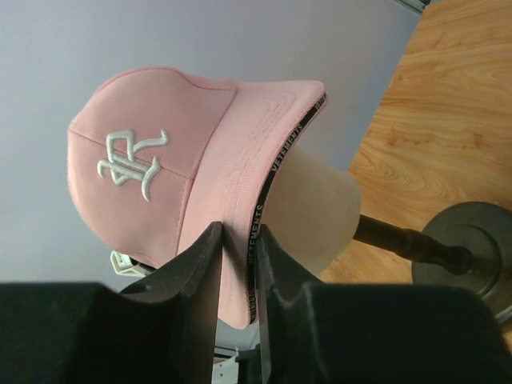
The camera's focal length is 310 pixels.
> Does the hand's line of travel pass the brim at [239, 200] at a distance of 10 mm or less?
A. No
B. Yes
A
